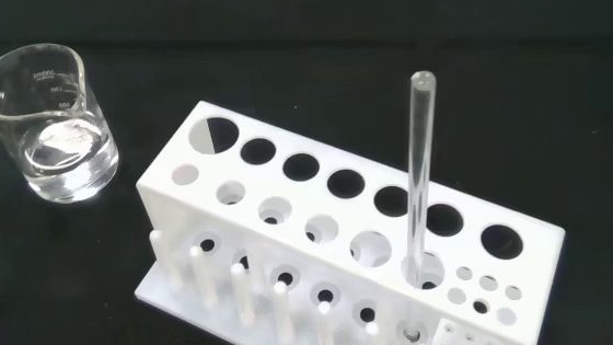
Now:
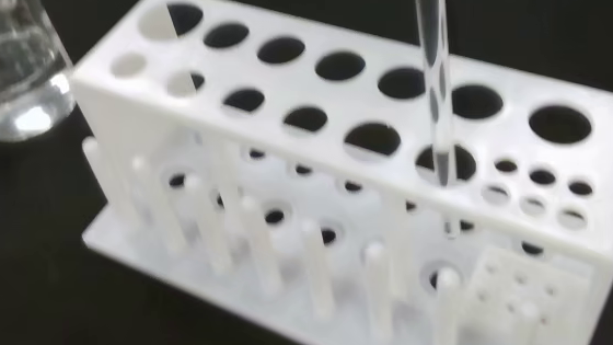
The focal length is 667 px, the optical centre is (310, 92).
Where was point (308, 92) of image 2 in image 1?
[323, 205]
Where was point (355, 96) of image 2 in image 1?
[357, 211]
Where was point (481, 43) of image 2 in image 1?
[444, 129]
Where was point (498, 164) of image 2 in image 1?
[458, 272]
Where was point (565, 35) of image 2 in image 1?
[509, 126]
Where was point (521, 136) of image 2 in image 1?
[475, 250]
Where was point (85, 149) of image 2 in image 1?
[151, 237]
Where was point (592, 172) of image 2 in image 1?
[521, 281]
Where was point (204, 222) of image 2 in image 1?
[240, 294]
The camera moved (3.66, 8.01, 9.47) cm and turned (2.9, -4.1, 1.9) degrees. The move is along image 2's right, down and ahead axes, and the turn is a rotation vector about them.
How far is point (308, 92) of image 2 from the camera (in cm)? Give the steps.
Same point in image 1: (323, 205)
Lens distortion: small
Without the rotation = (323, 205) rotated by (-2.9, 4.1, -1.9) degrees = (376, 239)
Shift in y = 239 − 92 = 147 px
Pixels from centre = 239 − 92 = 147 px
Depth = (focal length × move down − pixels from centre × move ahead) ÷ shift = (667 × 8.01 − 147 × 9.47) ÷ 147 = (5342.67 − 1392.09) ÷ 147 = 3950.58 ÷ 147 = 26.9 cm
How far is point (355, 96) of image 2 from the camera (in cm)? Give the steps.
Same point in image 1: (357, 211)
Lens distortion: small
Without the rotation = (357, 211) rotated by (-2.9, 4.1, -1.9) degrees = (411, 245)
Shift in y = 245 − 96 = 149 px
Pixels from centre = 245 − 92 = 153 px
Depth = (focal length × move down − pixels from centre × move ahead) ÷ shift = (667 × 8.01 − 153 × 9.47) ÷ 149 = (5342.67 − 1448.91) ÷ 149 = 3893.76 ÷ 149 = 26.1 cm
